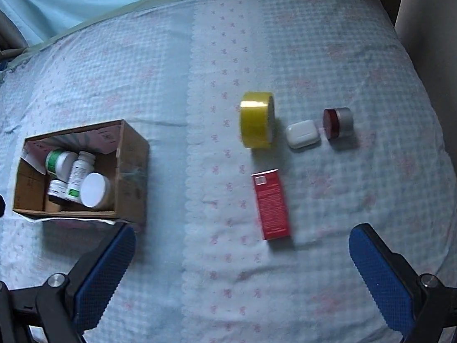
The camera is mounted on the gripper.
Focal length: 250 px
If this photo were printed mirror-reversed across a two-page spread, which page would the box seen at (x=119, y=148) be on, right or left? Right.
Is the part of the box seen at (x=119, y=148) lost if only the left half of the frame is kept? No.
